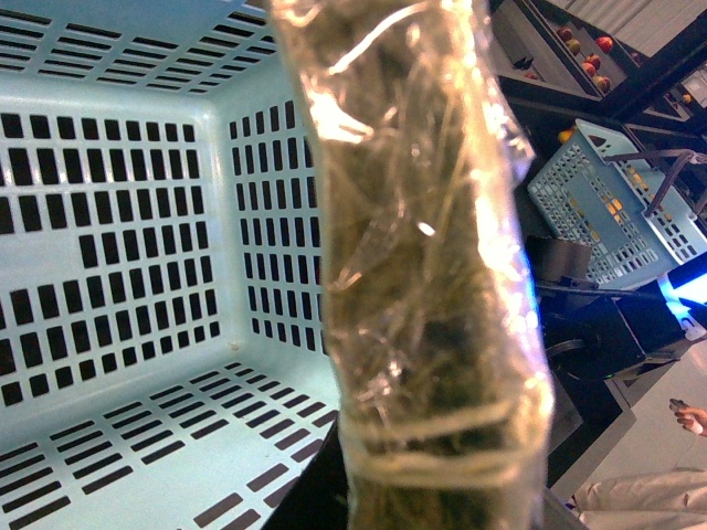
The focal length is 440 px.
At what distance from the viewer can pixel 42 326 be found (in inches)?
10.74

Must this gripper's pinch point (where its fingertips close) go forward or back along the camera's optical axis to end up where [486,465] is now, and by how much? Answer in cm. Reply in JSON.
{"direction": "back", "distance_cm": 4.5}

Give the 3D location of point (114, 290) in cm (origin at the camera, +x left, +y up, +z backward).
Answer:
(16.4, -1.3, -30.1)

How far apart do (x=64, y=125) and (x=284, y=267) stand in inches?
6.46

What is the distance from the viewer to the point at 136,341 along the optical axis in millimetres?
316

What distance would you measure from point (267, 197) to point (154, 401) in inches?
6.46

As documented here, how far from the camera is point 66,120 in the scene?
27.0 centimetres

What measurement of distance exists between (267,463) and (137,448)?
8.0 cm

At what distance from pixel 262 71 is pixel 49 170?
0.478ft

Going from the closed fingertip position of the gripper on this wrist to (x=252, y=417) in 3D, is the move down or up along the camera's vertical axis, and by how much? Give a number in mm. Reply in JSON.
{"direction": "down", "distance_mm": 78}

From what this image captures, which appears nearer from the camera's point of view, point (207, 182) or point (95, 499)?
point (95, 499)

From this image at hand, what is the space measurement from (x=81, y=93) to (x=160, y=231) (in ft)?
0.325

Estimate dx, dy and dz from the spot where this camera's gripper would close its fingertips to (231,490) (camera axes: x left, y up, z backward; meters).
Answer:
(0.075, -0.099, -0.131)

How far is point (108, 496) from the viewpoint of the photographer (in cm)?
22.7

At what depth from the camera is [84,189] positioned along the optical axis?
0.924ft

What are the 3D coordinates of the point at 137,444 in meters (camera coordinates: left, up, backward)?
(0.130, -0.104, -0.264)

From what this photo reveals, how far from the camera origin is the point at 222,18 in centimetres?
21.5

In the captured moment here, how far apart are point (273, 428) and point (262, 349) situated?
8.8cm

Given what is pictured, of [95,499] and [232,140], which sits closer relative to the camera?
[95,499]

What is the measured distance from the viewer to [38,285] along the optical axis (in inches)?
10.59

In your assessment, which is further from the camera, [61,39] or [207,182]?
[207,182]

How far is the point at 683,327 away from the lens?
30.9 cm

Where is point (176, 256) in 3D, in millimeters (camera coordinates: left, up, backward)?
(132, 11, -329)

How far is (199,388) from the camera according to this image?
32.4 centimetres

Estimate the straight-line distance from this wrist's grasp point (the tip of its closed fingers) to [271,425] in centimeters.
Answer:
20.6
